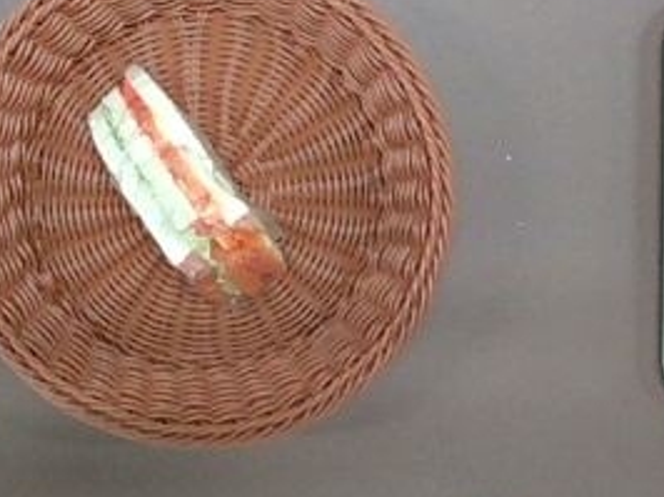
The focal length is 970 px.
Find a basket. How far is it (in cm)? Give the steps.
Position in the image: (305, 88)
Edges: (18, 11), (378, 372)
Size in pixels = √((378 - 18)² + (372 - 11)²) = 510 px
True size ≈ 29.1 cm
Depth = focal length × true size / size in pixels = 970 × 29.1 / 510 = 55.3 cm
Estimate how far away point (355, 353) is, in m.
0.576
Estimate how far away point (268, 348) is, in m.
0.604
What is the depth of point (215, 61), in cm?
58.8
